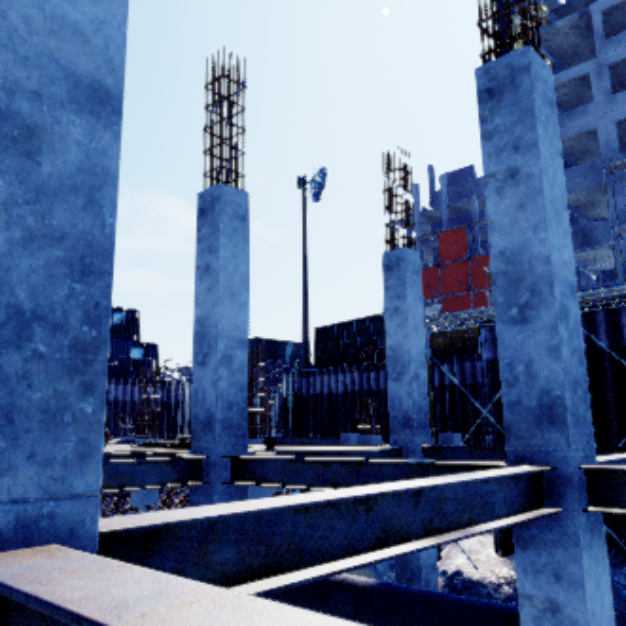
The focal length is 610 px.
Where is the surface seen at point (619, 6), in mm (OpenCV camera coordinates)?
(20490, -20500, 39725)

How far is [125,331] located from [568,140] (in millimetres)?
33079

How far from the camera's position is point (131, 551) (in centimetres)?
254

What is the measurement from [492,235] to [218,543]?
4.37 metres

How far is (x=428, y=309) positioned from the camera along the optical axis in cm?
7637

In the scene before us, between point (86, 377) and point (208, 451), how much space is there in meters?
6.84

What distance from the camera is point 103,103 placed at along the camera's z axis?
7.87 feet

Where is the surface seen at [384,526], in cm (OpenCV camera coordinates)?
(44, 131, 376)

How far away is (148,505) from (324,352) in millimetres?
16353

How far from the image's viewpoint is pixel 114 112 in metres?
2.43

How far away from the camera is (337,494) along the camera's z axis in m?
3.44

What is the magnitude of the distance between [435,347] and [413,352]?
17322 mm

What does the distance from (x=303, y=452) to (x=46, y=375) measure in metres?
8.55

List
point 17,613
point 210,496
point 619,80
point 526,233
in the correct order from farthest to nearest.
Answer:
point 619,80, point 210,496, point 526,233, point 17,613

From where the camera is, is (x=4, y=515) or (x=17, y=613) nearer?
(x=17, y=613)

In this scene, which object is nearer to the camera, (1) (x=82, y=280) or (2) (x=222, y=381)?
(1) (x=82, y=280)

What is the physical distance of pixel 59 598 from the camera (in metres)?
1.38

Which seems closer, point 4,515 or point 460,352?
point 4,515

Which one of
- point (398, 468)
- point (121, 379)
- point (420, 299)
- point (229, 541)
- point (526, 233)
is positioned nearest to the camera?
point (229, 541)

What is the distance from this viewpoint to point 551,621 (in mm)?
5283

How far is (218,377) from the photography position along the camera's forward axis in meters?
8.89

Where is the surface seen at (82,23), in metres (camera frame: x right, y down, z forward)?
(-0.92, -1.16, 2.38)

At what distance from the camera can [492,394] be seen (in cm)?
1599
